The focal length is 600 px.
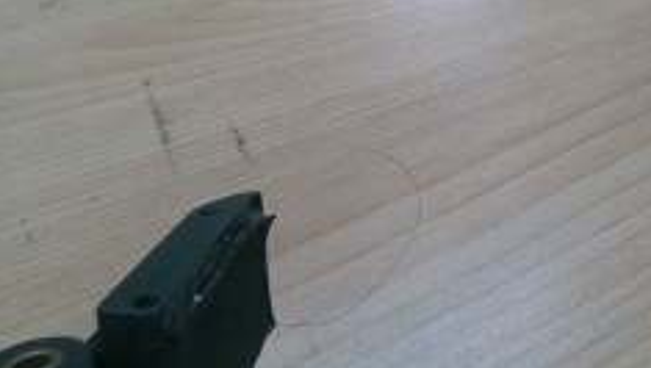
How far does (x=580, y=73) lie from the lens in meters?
0.200

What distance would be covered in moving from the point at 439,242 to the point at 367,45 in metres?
0.081

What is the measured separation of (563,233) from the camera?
6.52 inches

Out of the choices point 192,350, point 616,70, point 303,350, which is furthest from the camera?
point 616,70

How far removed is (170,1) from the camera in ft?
0.761

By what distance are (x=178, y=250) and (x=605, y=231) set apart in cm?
13.0

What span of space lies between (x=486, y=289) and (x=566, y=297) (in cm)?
2.2

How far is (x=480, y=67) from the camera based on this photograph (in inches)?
8.04

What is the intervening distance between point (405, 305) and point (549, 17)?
12.8 cm

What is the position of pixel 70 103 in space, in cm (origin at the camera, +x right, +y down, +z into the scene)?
(-8.1, -2.6, 20.5)

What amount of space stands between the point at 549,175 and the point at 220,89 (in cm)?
11.0

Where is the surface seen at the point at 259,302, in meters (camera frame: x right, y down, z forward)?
(-0.010, 0.019, 0.097)

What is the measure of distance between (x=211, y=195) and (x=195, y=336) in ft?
0.363

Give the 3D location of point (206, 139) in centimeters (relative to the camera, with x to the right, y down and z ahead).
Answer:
(-3.6, -1.4, 19.4)

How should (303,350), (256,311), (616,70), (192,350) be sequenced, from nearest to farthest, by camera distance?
(192,350), (256,311), (303,350), (616,70)

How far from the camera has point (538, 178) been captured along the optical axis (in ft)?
0.580

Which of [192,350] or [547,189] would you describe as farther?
[547,189]

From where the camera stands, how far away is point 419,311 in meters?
0.156

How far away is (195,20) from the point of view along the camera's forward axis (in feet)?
0.737

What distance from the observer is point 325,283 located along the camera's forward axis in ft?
0.534

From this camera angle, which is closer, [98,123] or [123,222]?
[123,222]

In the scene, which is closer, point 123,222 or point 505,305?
point 505,305

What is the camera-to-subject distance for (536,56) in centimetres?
20.6
